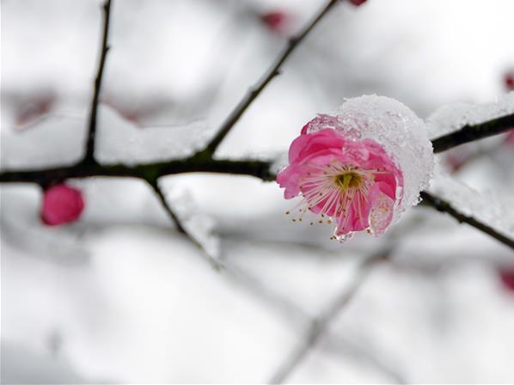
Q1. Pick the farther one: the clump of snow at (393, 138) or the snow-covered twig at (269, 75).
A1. The snow-covered twig

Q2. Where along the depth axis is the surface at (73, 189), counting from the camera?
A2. 26.7 cm

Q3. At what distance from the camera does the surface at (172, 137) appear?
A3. 24.4 cm

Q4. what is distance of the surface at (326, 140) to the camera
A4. 19.4 cm

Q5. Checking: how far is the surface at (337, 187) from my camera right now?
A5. 21.9 cm

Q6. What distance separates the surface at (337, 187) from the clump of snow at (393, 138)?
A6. 2.8 cm

